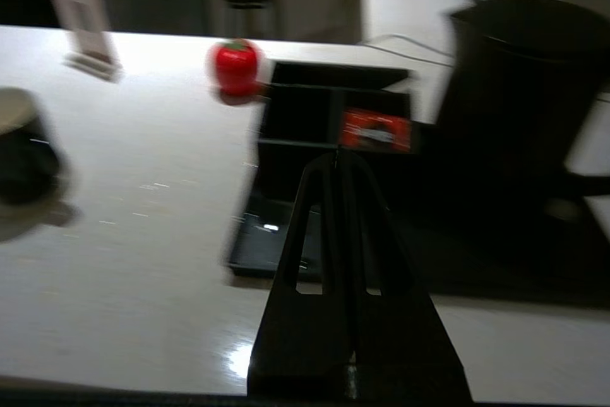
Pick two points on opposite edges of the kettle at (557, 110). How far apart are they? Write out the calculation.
Physical size ≈ 14.5 cm
Edge pixels: (546, 189), (574, 5)
Size in pixels = √((574 − 546)² + (189 − 5)²) = 186 px
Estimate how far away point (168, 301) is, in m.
0.339
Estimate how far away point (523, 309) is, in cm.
32.7
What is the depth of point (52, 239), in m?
0.393
